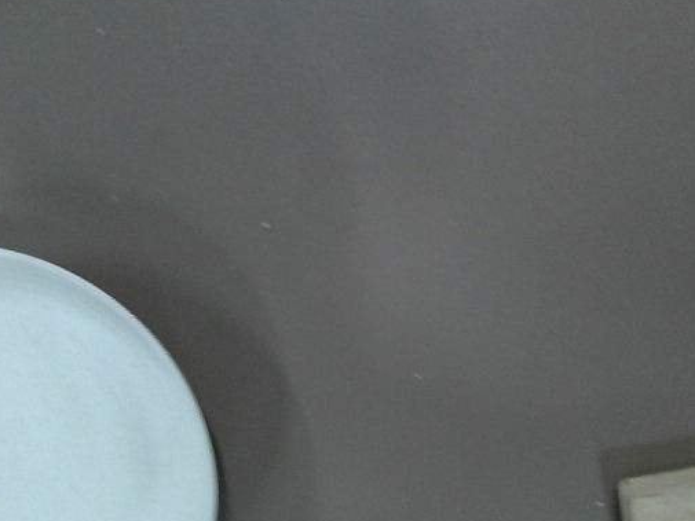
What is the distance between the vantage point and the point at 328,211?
10.73 inches

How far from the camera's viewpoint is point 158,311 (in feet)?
0.93

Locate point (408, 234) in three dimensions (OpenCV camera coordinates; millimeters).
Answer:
(26, -11, 271)

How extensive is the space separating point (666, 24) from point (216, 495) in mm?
268

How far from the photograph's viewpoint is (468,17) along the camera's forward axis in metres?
0.26

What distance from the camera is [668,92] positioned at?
25.7cm

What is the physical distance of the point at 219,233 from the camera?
277mm

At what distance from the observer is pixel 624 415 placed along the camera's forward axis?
10.72 inches

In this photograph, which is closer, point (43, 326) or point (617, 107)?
point (617, 107)

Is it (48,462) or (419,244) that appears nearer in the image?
(419,244)

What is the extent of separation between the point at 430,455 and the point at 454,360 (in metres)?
0.04

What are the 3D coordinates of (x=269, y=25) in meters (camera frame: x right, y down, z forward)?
(-0.032, -0.096, 0.266)

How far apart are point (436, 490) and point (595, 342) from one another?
96 millimetres

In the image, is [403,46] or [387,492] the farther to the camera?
[387,492]

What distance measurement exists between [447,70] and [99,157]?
152mm

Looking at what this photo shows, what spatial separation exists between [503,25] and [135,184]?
167 millimetres

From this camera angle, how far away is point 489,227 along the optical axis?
268mm

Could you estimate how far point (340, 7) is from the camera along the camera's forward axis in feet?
0.86

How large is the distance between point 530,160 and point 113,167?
177mm

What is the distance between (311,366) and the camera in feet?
0.92

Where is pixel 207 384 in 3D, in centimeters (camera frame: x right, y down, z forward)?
(-6.3, 5.6, 28.6)
